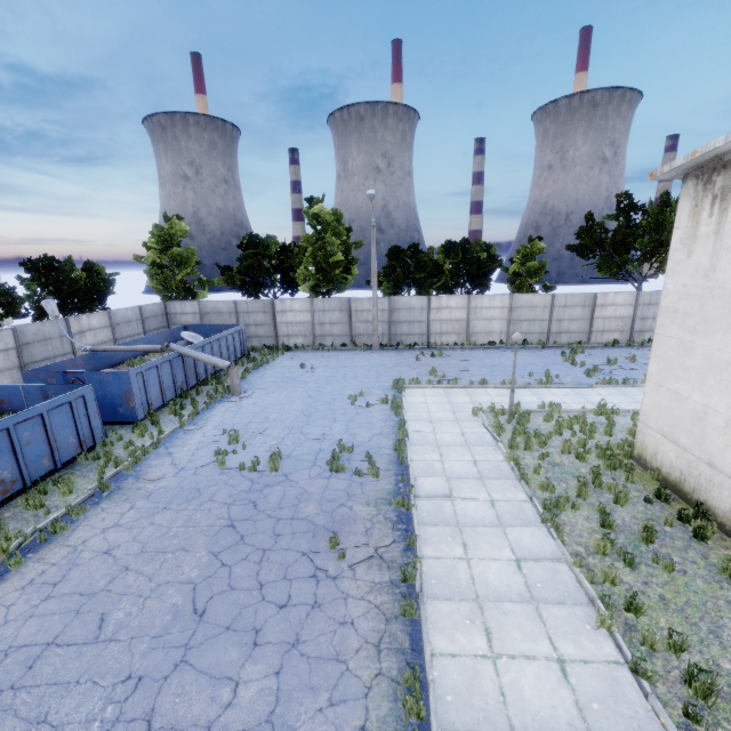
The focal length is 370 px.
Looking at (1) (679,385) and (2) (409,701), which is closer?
(2) (409,701)

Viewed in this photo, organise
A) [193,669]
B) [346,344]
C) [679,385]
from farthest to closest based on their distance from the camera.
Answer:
1. [346,344]
2. [679,385]
3. [193,669]

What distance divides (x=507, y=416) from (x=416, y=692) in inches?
416

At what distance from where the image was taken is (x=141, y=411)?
14836 mm

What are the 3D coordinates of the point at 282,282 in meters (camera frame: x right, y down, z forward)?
(-7.48, -7.48, 33.00)

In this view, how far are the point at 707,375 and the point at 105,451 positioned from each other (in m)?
17.0

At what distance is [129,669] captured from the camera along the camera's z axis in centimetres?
571

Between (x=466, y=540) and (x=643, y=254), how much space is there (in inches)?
1146

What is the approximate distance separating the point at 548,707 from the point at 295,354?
22809 millimetres

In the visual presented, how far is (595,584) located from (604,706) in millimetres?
2265

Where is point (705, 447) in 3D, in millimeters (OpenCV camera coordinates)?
(8019, 1927, 8625)

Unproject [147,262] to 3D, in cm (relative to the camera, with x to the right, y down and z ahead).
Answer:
(-1725, -820, 2898)

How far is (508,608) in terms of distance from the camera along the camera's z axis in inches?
257

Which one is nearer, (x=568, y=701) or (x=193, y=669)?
(x=568, y=701)

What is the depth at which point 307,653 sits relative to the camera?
231 inches

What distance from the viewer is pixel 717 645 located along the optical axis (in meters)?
5.82

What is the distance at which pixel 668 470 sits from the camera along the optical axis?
9.77 meters

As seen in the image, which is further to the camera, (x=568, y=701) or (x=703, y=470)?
(x=703, y=470)

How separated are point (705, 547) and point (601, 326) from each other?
2210 cm

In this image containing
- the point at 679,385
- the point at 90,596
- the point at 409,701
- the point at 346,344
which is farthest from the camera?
the point at 346,344

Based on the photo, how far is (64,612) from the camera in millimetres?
6699

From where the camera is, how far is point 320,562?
300 inches

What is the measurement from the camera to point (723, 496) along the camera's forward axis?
8.16m
